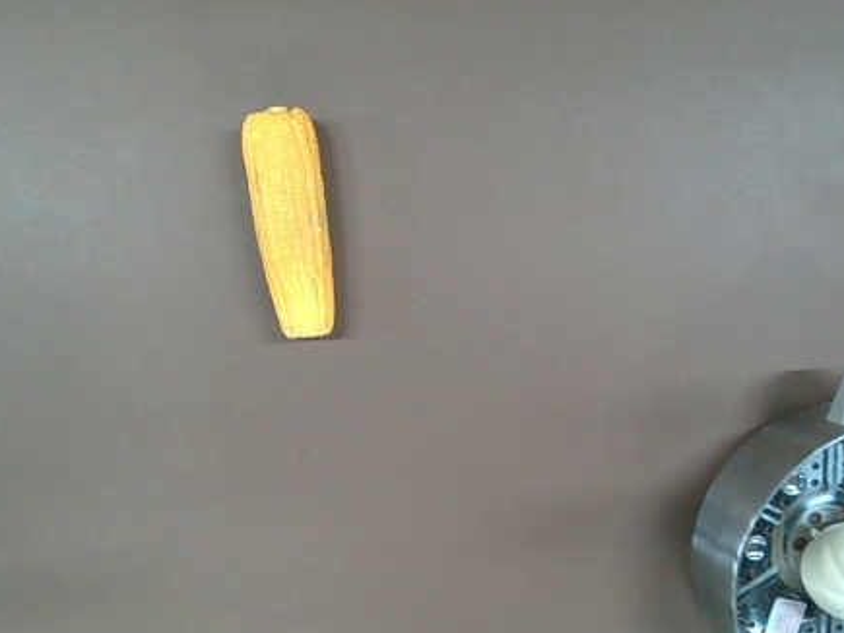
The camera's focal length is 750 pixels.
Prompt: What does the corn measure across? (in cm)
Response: 5.0 centimetres

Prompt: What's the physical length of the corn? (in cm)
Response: 15.4 centimetres

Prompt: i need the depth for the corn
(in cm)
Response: 49.1 centimetres

